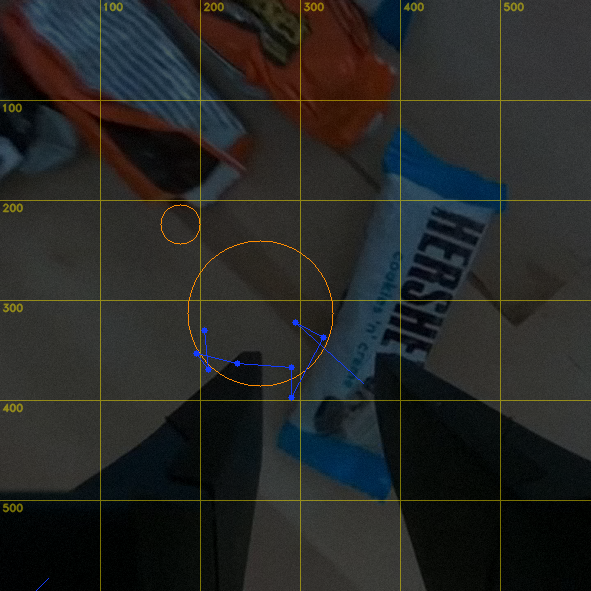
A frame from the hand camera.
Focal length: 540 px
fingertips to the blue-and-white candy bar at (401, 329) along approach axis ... 2.8 cm
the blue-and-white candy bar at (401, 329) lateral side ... right
